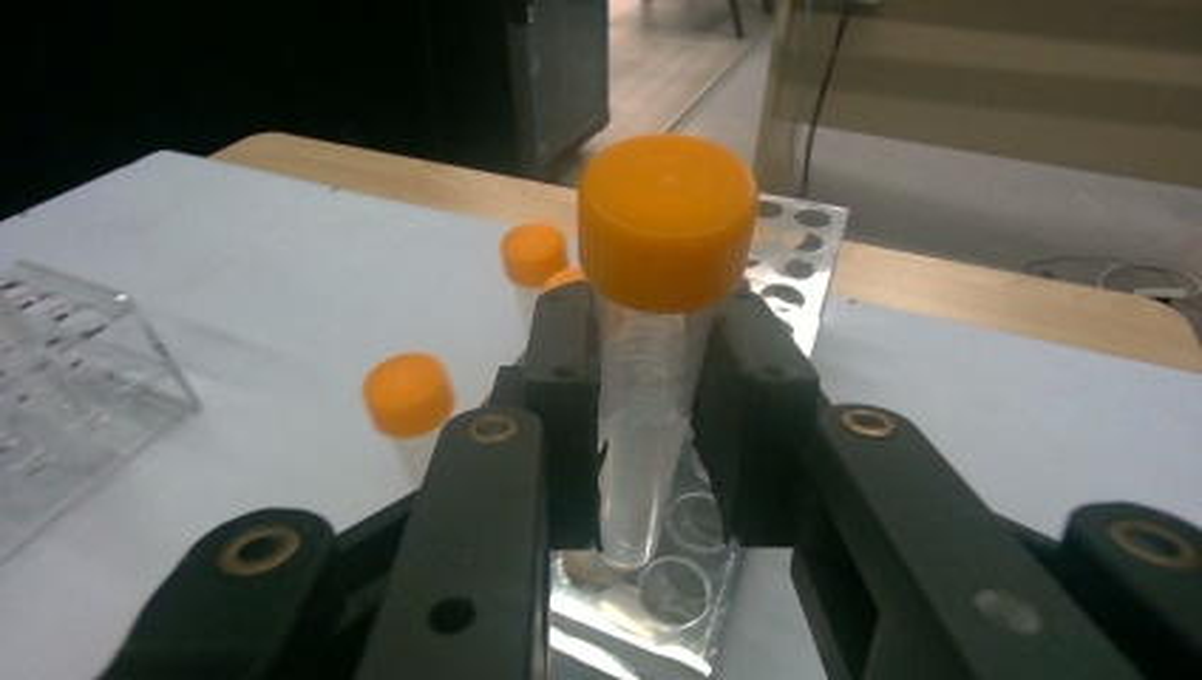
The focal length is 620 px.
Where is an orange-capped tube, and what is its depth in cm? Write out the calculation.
Pixel: (406, 383)
Edges: (386, 432), (452, 388)
Span in the image = √((452 − 386)² + (432 − 388)²) = 79 px
Real span ≈ 1.9 cm
Distance from the camera = focal length × real span ÷ span in the image = 620 × 1.9 ÷ 79 = 14.9 cm
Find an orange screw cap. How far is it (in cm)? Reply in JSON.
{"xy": [670, 196], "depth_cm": 6.1}
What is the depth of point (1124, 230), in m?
1.734
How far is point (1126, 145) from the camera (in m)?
1.209
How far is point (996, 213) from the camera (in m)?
1.815
